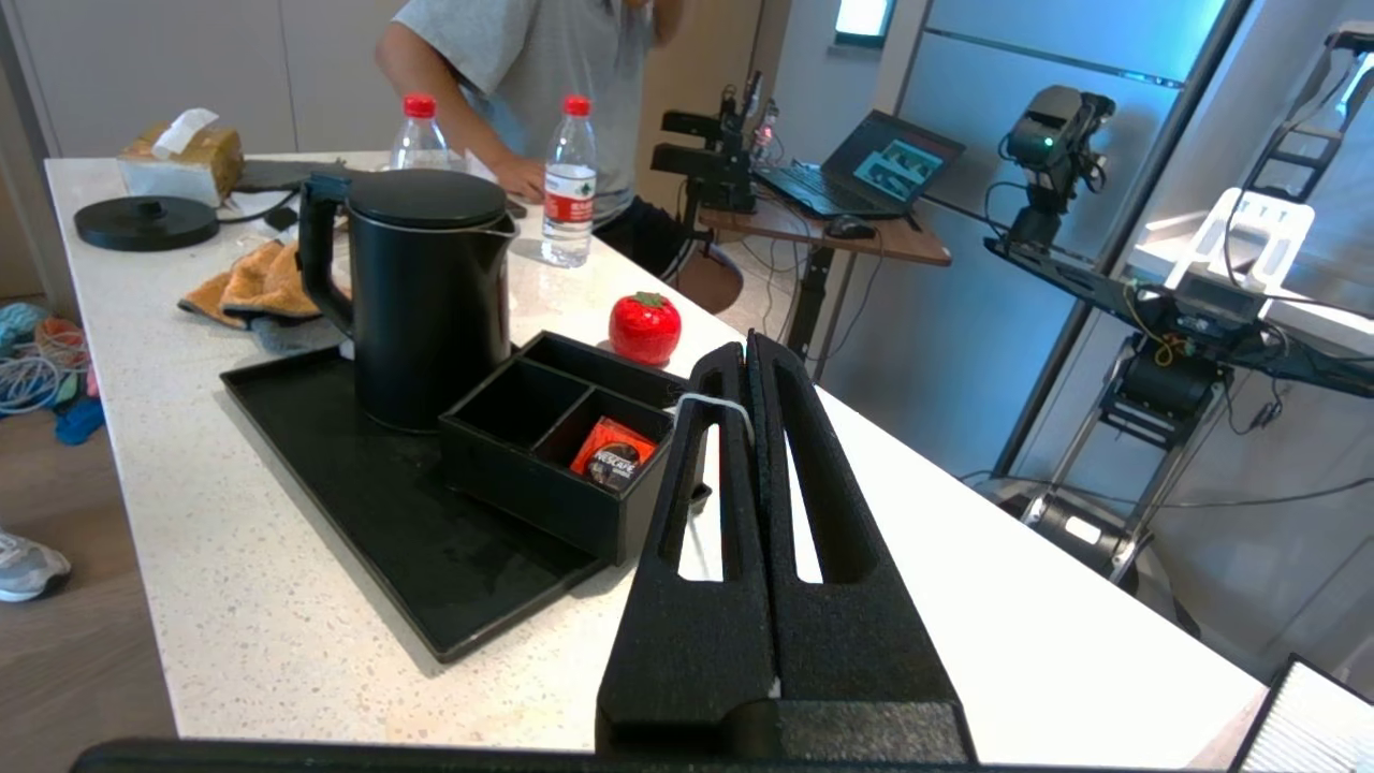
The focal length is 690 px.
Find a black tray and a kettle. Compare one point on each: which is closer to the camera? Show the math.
Black tray: pixel (469, 567), depth ≈ 46.9 cm
Kettle: pixel (422, 318), depth ≈ 53.0 cm
Compare the depths: 46.9 < 53.0
Closer to the camera: black tray
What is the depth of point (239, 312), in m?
0.666
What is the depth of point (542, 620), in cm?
44.6
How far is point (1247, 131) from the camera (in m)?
1.383
